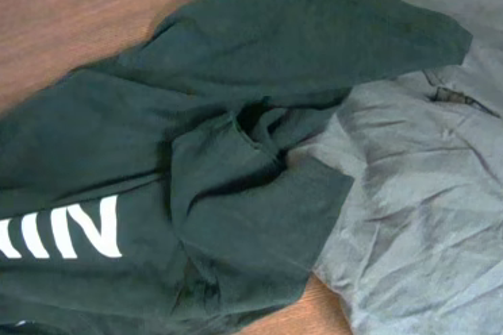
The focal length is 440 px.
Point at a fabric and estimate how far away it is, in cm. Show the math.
Position in the image: (89, 233)
Edge pixels: (93, 63), (227, 333)
Size in the image = √((227 - 93)² + (333 - 63)²) = 301 px
Physical size ≈ 31.0 cm
Distance = focal length · physical size / size in the image = 440 · 31.0 / 301 = 45.3 cm
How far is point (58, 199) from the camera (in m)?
0.439
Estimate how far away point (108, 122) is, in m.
0.455
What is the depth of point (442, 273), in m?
0.376
